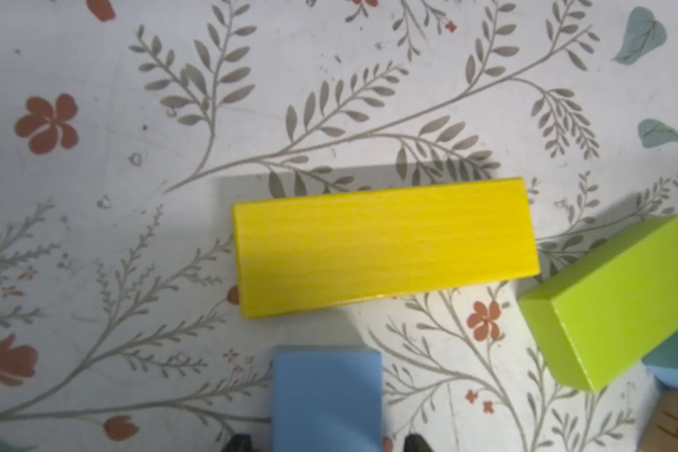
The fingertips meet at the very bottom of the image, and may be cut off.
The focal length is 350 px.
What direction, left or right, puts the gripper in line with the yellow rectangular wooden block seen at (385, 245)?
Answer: Right.
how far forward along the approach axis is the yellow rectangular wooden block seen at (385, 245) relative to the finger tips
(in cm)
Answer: About 2.7 centimetres.
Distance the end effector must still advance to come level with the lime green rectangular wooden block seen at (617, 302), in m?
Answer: About 0.030 metres.
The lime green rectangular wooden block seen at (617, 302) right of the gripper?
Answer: Yes.
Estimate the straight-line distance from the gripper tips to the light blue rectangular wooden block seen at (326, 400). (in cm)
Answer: About 1.5 centimetres.
